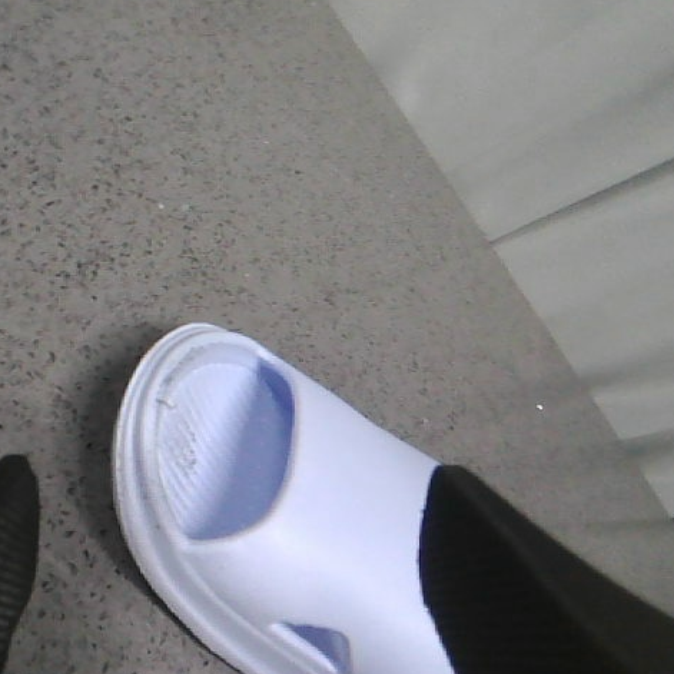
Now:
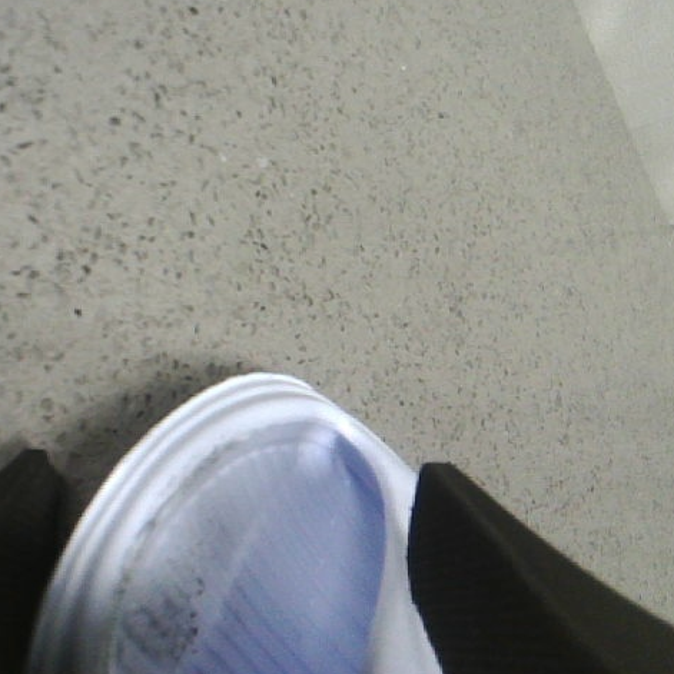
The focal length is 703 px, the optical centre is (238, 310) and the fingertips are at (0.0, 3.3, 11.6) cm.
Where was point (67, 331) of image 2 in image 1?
[90, 308]
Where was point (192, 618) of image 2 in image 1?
[192, 452]
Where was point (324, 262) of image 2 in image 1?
[234, 269]
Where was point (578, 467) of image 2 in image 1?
[438, 411]
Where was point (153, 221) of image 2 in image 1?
[126, 244]
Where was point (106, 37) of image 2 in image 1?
[82, 139]
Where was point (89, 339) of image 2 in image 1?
[103, 313]
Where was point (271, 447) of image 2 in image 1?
[218, 363]
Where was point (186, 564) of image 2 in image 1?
[183, 424]
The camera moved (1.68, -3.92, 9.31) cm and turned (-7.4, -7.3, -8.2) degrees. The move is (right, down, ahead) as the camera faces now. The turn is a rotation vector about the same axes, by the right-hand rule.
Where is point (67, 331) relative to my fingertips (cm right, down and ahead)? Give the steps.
Match in image 1: (90, 308)
Lens distortion: small
Corrected for the turn = (90, 308) rotated by (7.4, 7.3, 8.2) degrees = (189, 203)
Disparity in y = 203 - 331 = -128 px
Pixels from centre = 203 - 310 = -107 px
Depth = (focal length × move down - pixels from centre × move ahead) / disparity = (703 × (-3.92) - (-107) × 9.31) / (-128) = (-2755.76 - (-996.17)) / (-128) = -1759.59 / (-128) = 13.7 cm
Right of the camera = (x - centre x) × depth / focal length = (67 - 238) × 13.7 / 703 = -3.3 cm
Down from the camera = (y - centre y) × depth / focal length = (331 - 310) × 13.7 / 703 = 0.4 cm
From the fingertips = (right, down, depth) - fingertips = (-3.3, 0.4, 13.7) - (0.0, 3.3, 11.6) = (-3.3, -2.9, 2.1) cm
Would the fingertips close on that exact spot? no
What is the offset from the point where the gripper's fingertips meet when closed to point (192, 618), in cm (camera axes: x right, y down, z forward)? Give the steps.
Match in image 1: (192, 452)
Lens distortion: small
Corrected for the turn = (192, 452) rotated by (7.4, 7.3, 8.2) degrees = (269, 358)
Disparity in y = 358 - 618 = -260 px
Pixels from centre = 358 - 310 = 48 px
Depth = (focal length × move down - pixels from centre × move ahead) / disparity = (703 × (-3.92) - 48 × 9.31) / (-260) = (-2755.76 - 446.88) / (-260) = -3202.64 / (-260) = 12.3 cm
Right of the camera = (x - centre x) × depth / focal length = (192 - 238) × 12.3 / 703 = -0.8 cm
Down from the camera = (y - centre y) × depth / focal length = (618 - 310) × 12.3 / 703 = 5.4 cm
From the fingertips = (right, down, depth) - fingertips = (-0.8, 5.4, 12.3) - (0.0, 3.3, 11.6) = (-0.8, 2.1, 0.7) cm
Would the fingertips close on that exact spot? no
